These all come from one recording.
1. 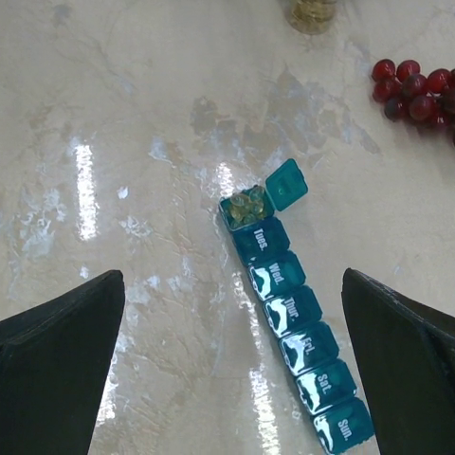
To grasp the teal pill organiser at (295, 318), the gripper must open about 24 mm.
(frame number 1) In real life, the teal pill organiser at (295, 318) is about 39 mm long.
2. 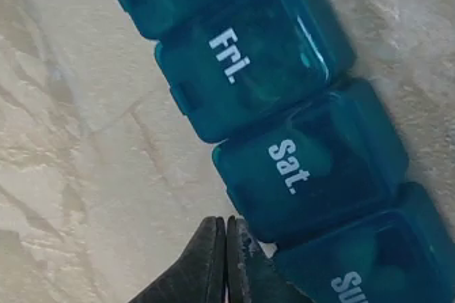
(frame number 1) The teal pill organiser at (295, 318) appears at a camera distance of 272 mm.
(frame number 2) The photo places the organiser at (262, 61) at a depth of 117 mm.
